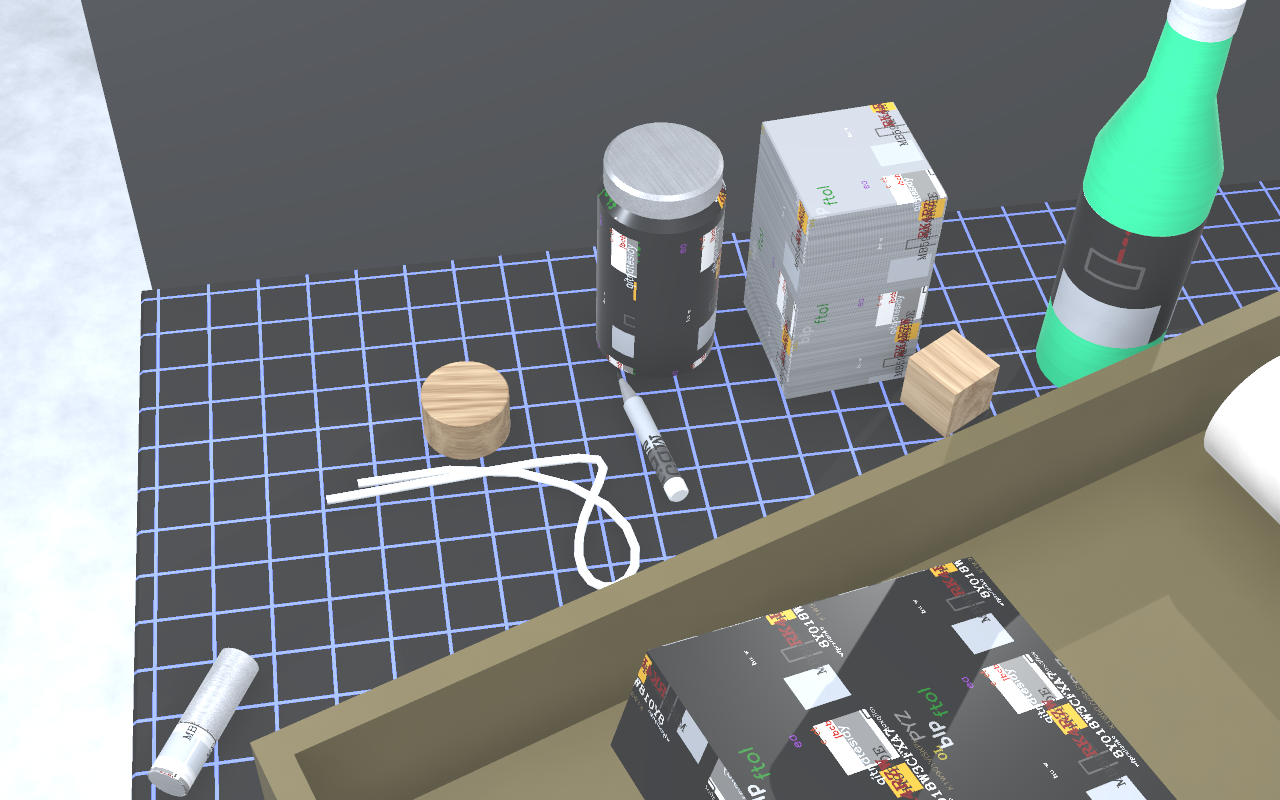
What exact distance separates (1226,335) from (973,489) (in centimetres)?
14.7

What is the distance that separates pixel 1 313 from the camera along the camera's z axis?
6.298 feet

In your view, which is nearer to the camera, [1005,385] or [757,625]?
[757,625]

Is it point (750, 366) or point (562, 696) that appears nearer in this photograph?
point (562, 696)

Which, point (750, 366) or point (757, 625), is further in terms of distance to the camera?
point (750, 366)

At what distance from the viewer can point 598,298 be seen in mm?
888

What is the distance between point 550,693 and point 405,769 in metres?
0.067

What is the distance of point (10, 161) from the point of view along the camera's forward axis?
208.6 cm

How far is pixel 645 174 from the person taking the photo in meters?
0.823

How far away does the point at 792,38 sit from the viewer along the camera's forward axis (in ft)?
3.303

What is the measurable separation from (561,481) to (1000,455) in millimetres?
209

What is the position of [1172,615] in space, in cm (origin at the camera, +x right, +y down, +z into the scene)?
(24.5, 9.9, 81.3)

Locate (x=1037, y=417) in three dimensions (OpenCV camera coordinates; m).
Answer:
(0.179, 0.008, 0.796)

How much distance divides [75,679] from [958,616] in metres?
1.106

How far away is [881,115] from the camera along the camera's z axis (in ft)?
2.815

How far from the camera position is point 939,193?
82.1 centimetres

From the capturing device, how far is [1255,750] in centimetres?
76.7

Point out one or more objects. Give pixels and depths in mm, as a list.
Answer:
- cube (949,383): 867 mm
